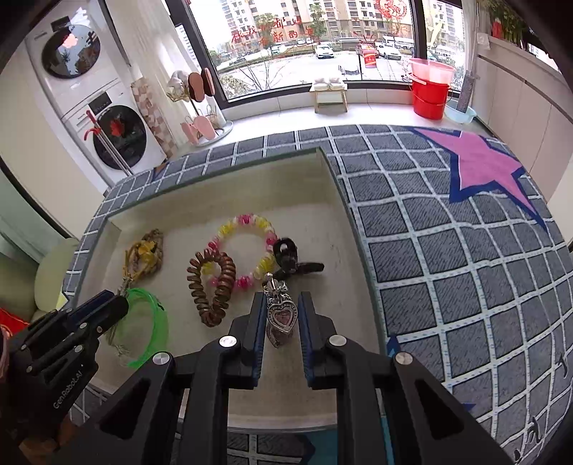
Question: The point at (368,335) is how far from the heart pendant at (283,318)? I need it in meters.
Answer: ~0.055 m

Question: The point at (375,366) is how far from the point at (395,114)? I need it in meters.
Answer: ~1.763 m

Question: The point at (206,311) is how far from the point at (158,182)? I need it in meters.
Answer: ~0.255 m

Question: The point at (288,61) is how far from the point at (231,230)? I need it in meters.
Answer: ~1.830 m

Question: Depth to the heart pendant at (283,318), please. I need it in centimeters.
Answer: ~12.8 cm

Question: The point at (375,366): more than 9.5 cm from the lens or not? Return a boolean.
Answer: false

